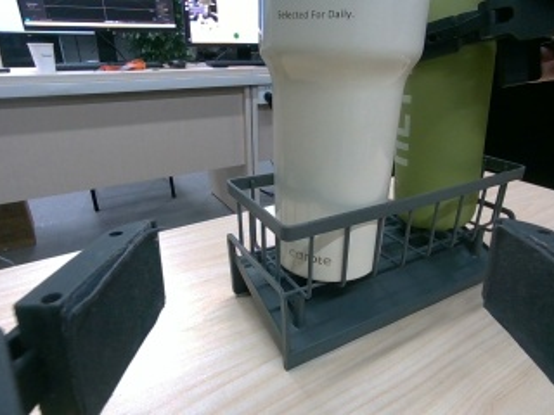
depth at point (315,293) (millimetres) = 284
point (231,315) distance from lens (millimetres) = 296
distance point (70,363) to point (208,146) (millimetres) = 1615
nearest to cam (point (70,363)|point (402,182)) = point (70,363)
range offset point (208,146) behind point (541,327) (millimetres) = 1553
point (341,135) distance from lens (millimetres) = 211
